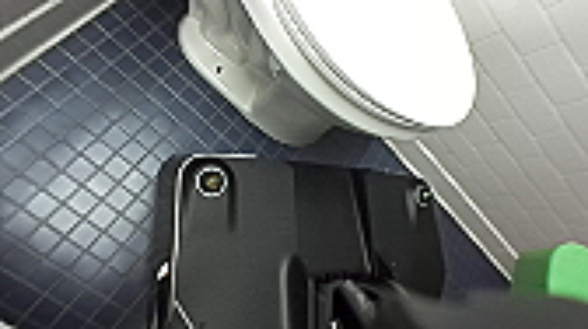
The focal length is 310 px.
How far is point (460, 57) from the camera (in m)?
0.624
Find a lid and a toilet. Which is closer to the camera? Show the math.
Lid: at (390, 43), depth ≈ 54.1 cm
Toilet: at (320, 64), depth ≈ 47.7 cm
Depths: 47.7 < 54.1
Closer: toilet
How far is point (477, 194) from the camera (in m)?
1.179
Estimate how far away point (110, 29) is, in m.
0.795
